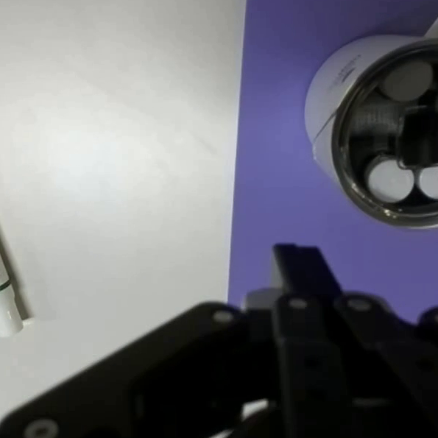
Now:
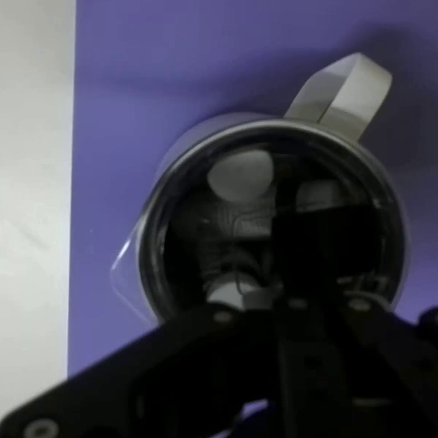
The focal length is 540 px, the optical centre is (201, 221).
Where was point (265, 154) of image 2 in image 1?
[427, 65]
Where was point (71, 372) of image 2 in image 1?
[232, 251]
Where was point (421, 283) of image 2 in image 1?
out of view
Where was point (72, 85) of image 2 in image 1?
[242, 20]
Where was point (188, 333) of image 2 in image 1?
on the gripper
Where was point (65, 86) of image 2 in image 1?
[237, 21]
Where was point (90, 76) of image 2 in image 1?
[257, 12]
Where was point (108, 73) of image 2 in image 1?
[272, 9]
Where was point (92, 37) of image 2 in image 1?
out of view
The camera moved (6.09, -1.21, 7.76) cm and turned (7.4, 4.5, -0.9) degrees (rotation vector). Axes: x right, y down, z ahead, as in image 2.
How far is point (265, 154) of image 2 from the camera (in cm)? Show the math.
Same point in image 1: (427, 65)
Lens distortion: small
Corrected for the turn = (427, 65) rotated by (-7.4, -4.5, 0.9) degrees = (375, 145)
Shift in x = 375 − 265 = 110 px
Pixels from centre = 375 − 201 = 174 px
Depth = (focal length × move right − pixels from centre × move ahead) / shift = (540 × 6.09 − 174 × 7.76) / 110 = (3288.6 − 1350.24) / 110 = 1938.36 / 110 = 17.6 cm
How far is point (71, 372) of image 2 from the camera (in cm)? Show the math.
Same point in image 1: (232, 251)
Lens distortion: small
Corrected for the turn = (232, 251) rotated by (-7.4, -4.5, 0.9) degrees = (189, 322)
Shift in x = 189 − 71 = 118 px
Pixels from centre = 189 − 201 = -12 px
Depth = (focal length × move right − pixels from centre × move ahead) / shift = (540 × 6.09 − (-12) × 7.76) / 118 = (3288.6 − (-93.12)) / 118 = 3381.72 / 118 = 28.7 cm
